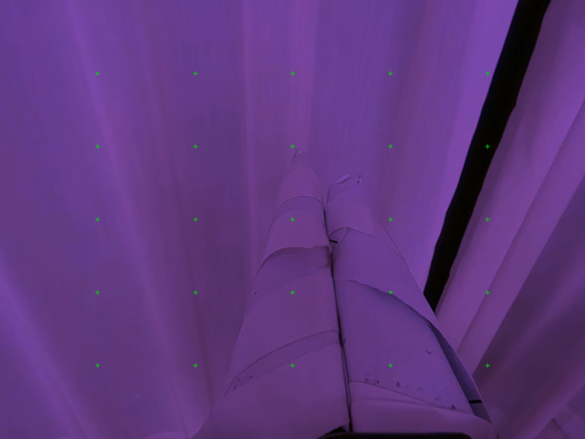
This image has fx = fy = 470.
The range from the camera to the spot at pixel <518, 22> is forty-eight centimetres.
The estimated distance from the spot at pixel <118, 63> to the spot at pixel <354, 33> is twenty-six centimetres.
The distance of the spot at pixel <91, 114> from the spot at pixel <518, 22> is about forty-eight centimetres.
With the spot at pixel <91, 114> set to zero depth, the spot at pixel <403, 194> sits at nine centimetres.
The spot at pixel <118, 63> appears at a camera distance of fifty-one centimetres.
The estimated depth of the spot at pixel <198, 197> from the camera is sixty-four centimetres.
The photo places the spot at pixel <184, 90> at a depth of fifty-four centimetres.
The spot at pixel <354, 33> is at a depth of fifty-one centimetres.
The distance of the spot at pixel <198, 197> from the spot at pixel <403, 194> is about twenty-eight centimetres.
